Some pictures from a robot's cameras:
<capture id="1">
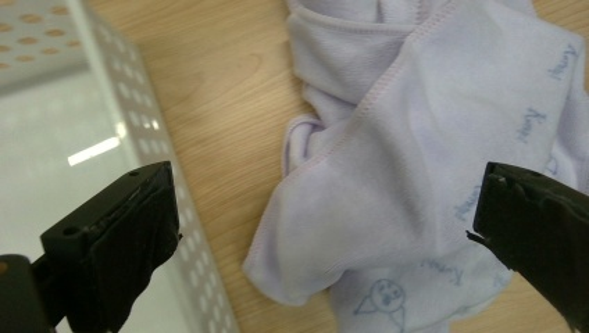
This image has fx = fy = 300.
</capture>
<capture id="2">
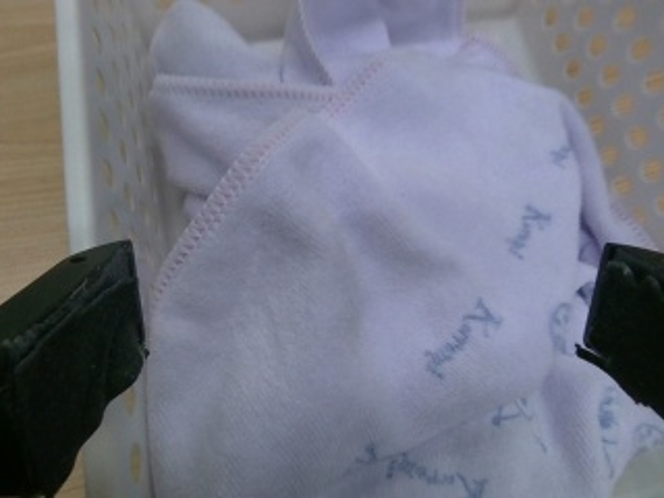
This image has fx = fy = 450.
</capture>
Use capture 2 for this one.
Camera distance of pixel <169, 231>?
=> 7.1 inches.
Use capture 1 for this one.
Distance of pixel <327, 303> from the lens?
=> 8.6 inches.
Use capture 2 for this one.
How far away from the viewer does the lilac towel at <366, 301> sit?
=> 5.0 inches.
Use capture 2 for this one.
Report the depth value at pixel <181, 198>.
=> 7.3 inches.
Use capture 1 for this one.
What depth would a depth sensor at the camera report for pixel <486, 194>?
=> 3.3 inches.
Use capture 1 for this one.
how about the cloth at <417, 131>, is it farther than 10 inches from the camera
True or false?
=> False.
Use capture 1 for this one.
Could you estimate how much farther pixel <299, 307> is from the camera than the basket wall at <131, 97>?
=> 2.6 inches.
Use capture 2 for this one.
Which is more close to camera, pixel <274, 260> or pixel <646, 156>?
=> Pixel <274, 260>.
